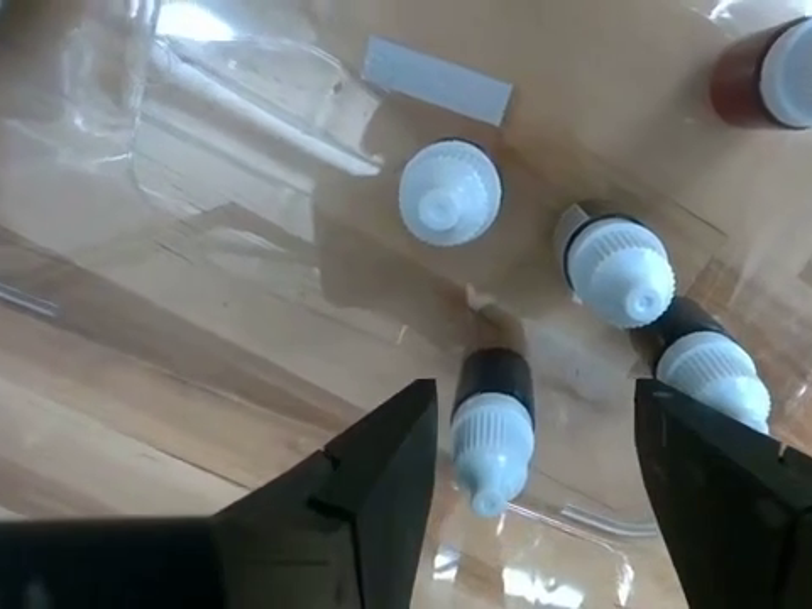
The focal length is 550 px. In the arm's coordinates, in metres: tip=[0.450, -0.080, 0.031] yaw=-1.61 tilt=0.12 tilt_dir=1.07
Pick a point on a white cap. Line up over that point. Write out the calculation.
White cap: at (449, 188)
Where the gripper would land: (544, 339)
Error right in the image ≈ -0.016 m
Error up in the image ≈ 0.041 m
Image right, in the arm's axes = (cos(yaw), sin(yaw)) = (cos(-1.61), sin(-1.61)) = (-0.039, -0.999)
Image up, in the arm's axes = (-sin(yaw), cos(yaw)) = (0.999, -0.039)
Move = error right · image right + error up · image up = -0.016 · (-0.039, -0.999) + 0.041 · (0.999, -0.039) = (0.042, 0.014) m
Goal = tip + move = (0.450, -0.080) + (0.042, 0.014) = (0.492, -0.066) m
Distance to move = √(0.042² + 0.014²) = 0.044 m
Lined up before moving (within 0.02 m)? 0.044 ≥ 0.02, so no
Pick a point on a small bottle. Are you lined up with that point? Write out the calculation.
Small bottle: at (609, 251)
Where the gripper would land: (544, 339)
Error right in the image ≈ 0.011 m
Error up in the image ≈ 0.031 m
Image right, in the arm's axes = (cos(yaw), sin(yaw)) = (cos(-1.61), sin(-1.61)) = (-0.039, -0.999)
Image up, in the arm's axes = (-sin(yaw), cos(yaw)) = (0.999, -0.039)
Move = error right · image right + error up · image up = 0.011 · (-0.039, -0.999) + 0.031 · (0.999, -0.039) = (0.031, -0.012) m
Goal = tip + move = (0.450, -0.080) + (0.031, -0.012) = (0.481, -0.092) m
Distance to move = √(0.031² + (-0.012)²) = 0.033 m
Lined up (within 0.02 m)? 0.033 ≥ 0.02, so no
